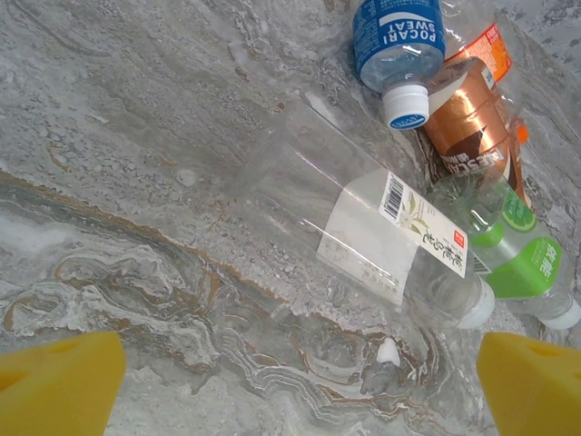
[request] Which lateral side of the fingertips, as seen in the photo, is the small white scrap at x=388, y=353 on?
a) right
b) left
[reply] a
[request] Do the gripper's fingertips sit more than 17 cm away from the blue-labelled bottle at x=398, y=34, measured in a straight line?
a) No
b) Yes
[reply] b
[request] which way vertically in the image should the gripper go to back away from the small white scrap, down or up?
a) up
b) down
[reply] a
